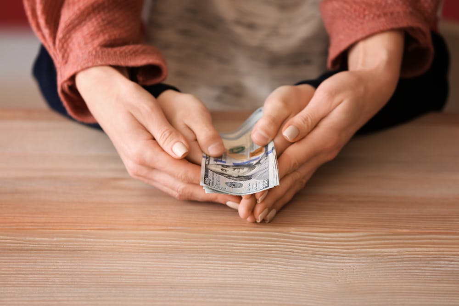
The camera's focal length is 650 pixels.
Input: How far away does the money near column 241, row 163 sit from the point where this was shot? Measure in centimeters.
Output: It's about 55.4 cm away.
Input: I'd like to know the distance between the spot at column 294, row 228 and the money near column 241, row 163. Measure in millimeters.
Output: 73 mm
